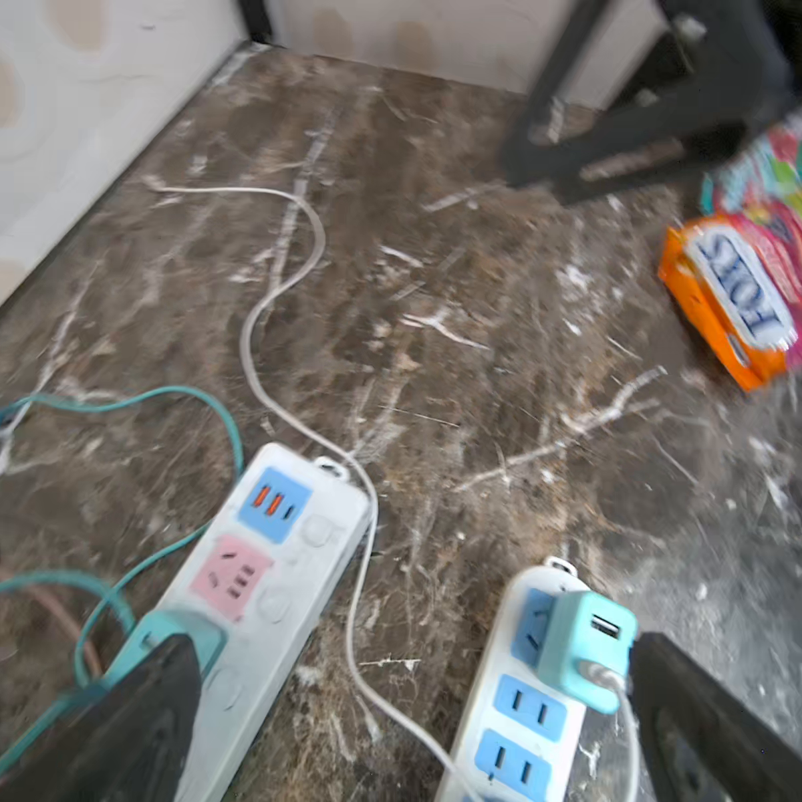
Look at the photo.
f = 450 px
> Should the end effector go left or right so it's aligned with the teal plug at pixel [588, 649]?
Right, no doubt.
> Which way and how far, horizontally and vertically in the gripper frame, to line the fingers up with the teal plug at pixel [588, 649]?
You'd move 7.5 cm right and 8.4 cm down.
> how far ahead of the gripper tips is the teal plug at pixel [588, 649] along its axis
6.3 cm ahead.
